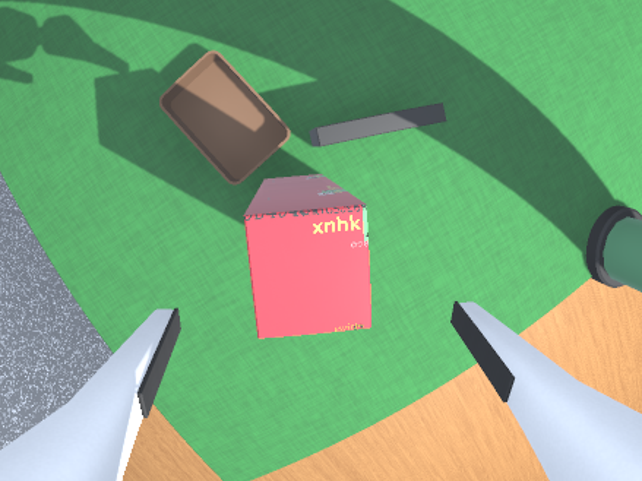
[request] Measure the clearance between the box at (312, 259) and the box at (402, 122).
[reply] 2.3 cm
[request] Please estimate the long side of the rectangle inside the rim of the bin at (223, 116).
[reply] 9.2 cm
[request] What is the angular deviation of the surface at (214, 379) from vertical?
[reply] 90 degrees
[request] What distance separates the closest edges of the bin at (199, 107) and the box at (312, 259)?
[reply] 1.1 cm
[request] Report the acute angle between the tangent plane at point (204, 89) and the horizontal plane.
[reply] 0 degrees
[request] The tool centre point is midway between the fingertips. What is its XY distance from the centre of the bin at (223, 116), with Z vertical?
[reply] 9.2 cm
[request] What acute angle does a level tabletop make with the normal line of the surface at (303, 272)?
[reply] 90 degrees
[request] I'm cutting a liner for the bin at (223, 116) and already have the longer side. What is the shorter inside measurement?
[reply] 6.0 cm
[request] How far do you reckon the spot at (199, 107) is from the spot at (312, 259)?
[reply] 22.8 cm
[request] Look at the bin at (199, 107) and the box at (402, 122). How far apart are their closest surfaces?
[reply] 1.7 cm
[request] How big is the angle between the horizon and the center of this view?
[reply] 76 degrees
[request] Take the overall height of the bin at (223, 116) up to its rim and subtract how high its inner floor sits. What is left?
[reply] 2.8 cm
